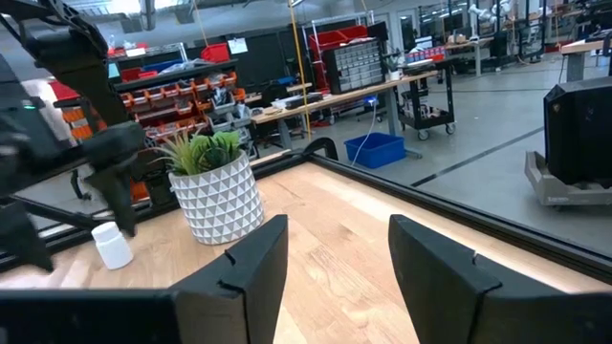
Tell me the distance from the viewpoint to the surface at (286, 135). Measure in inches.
101.4 in.
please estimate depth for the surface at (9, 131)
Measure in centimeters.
Maybe 22.5 cm.
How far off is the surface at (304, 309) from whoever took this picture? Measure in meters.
Depth: 0.328 m.
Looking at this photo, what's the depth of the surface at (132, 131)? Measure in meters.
About 0.266 m.
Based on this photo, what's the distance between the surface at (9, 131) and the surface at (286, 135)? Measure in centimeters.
Roughly 236.8 cm in a straight line.
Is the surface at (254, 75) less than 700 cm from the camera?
yes
